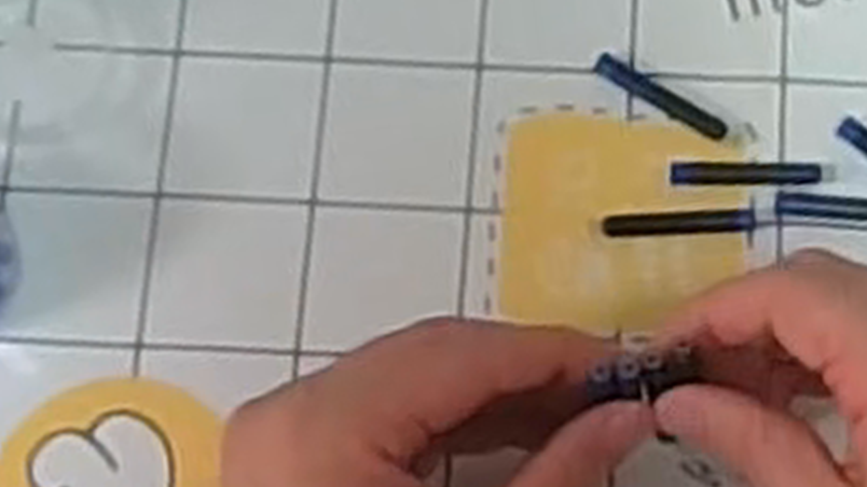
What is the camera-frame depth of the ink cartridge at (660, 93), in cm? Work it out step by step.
Edges: (596, 60), (726, 138)
Physical size across the view: about 4.7 cm
Size in the image = sqrt((726 - 596)^2 + (138 - 60)^2) = 152 px
Focal length: about 1660 px
Distance from the camera = focal length * physical size / size in the image = 1660 * 4.7 / 152 = 51.3 cm
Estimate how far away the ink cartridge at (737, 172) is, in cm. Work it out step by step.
Edges: (669, 173), (824, 175)
Physical size across the view: about 4.8 cm
Size in the image = sqrt((824 - 669)^2 + (175 - 173)^2) = 155 px
Distance from the camera = focal length * physical size / size in the image = 1660 * 4.8 / 155 = 51.4 cm
